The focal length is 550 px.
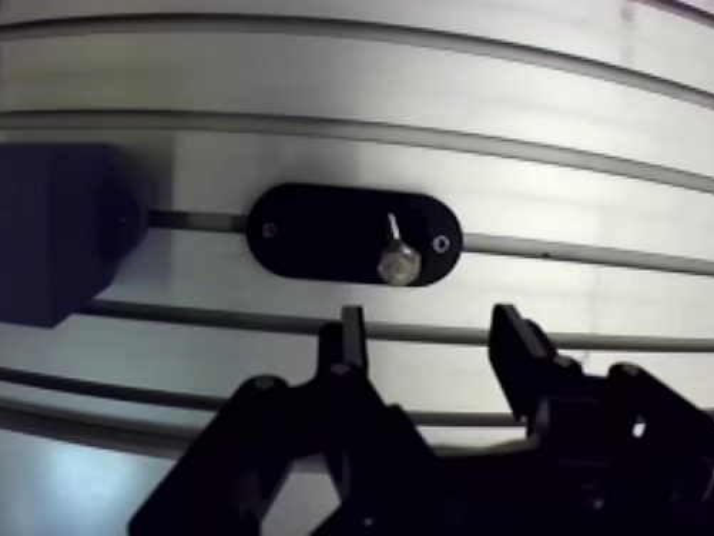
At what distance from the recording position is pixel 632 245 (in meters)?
0.279

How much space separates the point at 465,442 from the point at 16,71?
1.070 ft

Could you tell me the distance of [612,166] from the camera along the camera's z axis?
275mm

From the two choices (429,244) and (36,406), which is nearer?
(429,244)

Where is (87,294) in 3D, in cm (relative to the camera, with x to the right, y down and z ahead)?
(-12.6, 1.2, 23.5)

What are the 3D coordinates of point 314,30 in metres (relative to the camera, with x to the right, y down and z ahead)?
(-0.020, -0.117, 0.250)

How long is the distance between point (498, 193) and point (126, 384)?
8.83 inches

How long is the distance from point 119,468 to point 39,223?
0.163 m

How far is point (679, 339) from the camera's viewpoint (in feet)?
0.983

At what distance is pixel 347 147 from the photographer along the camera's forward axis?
25.9 centimetres

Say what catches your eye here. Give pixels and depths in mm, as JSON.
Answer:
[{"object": "black oval holder plate", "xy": [352, 235], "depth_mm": 256}, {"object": "slotted table", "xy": [614, 171], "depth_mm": 275}, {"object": "small steel bolt", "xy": [398, 260], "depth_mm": 218}, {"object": "blue block", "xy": [9, 228], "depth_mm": 189}]

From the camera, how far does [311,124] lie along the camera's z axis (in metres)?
0.261

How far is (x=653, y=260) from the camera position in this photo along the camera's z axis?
0.287 metres

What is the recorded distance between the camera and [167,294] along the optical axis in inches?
10.66

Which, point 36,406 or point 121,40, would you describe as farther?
point 36,406

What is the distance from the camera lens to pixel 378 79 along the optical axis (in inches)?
9.93

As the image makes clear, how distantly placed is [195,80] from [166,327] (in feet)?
0.419
